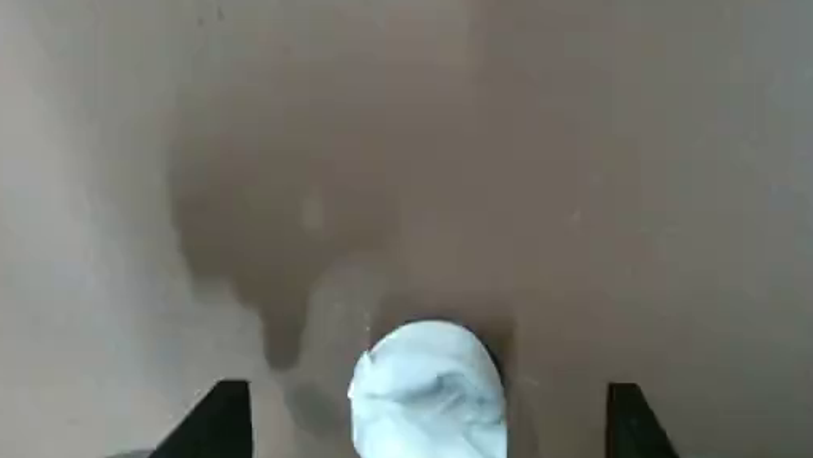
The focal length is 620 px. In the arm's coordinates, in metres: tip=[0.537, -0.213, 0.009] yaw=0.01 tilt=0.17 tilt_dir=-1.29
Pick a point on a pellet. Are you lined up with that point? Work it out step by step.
Pellet: at (426, 433)
Where the gripper would land: (432, 394)
Gap right in the picture ≈ -0.002 m
Gap up in the picture ≈ -0.004 m
Picture right, in the arm's axes = (cos(yaw), sin(yaw)) = (cos(0.01), sin(0.01)) = (1.000, 0.010)
Picture up, in the arm's axes = (-sin(yaw), cos(yaw)) = (-0.010, 1.000)
Move = gap right · picture right + gap up · picture up = -0.002 · (1.000, 0.010) + (-0.004) · (-0.010, 1.000) = (-0.002, -0.004) m
Target = tip + move = (0.537, -0.213) + (-0.002, -0.004) = (0.535, -0.217) m
Distance to move = √((-0.002)² + (-0.004)²) = 0.004 m
Lined up (within 0.02 m)? 0.004 < 0.02, so yes
